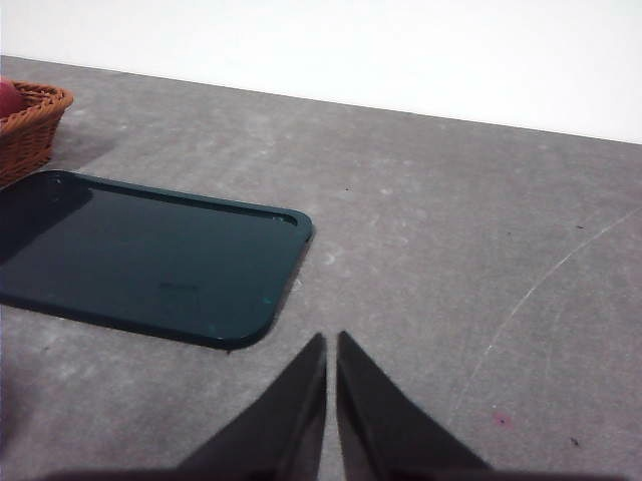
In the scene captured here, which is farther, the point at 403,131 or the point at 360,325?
the point at 403,131

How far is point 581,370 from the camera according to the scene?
0.279 metres

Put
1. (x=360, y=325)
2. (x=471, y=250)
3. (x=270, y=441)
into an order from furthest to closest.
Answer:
(x=471, y=250) → (x=360, y=325) → (x=270, y=441)

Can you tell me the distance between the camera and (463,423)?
241 millimetres

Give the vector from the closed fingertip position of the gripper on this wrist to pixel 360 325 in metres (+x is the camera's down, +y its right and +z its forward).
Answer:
(0.027, 0.020, 0.174)

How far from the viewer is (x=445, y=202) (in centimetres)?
45.4

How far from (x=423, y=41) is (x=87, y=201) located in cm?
49.0

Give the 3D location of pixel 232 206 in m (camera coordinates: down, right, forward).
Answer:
(-0.029, -0.086, 0.401)

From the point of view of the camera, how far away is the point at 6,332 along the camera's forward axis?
26.9 centimetres

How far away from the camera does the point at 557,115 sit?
0.654 meters

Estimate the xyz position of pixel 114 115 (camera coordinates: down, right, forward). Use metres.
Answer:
(-0.159, -0.275, 0.584)

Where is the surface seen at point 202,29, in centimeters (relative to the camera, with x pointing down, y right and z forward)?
(-32.3, -19.5, 69.7)

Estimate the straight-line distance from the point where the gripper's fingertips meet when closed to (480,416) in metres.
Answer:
0.161

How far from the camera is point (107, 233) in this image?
0.356 meters

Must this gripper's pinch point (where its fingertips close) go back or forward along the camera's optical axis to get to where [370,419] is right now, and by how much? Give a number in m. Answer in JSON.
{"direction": "back", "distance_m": 0.044}

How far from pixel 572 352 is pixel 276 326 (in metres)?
0.190

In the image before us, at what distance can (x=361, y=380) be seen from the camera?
0.093m

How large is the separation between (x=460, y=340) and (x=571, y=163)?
15.17 inches

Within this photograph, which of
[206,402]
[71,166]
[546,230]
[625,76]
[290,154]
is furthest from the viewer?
[625,76]

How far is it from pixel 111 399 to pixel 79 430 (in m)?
0.020

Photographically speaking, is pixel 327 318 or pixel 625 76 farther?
pixel 625 76

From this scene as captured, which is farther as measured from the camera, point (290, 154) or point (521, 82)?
point (521, 82)

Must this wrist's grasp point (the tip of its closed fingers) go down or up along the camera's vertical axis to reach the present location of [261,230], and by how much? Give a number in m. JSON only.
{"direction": "up", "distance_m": 0.037}

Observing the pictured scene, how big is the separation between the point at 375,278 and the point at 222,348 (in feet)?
0.415

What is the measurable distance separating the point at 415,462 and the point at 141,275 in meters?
0.288

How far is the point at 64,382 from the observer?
24.4 centimetres

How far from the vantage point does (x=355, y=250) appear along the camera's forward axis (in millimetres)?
370
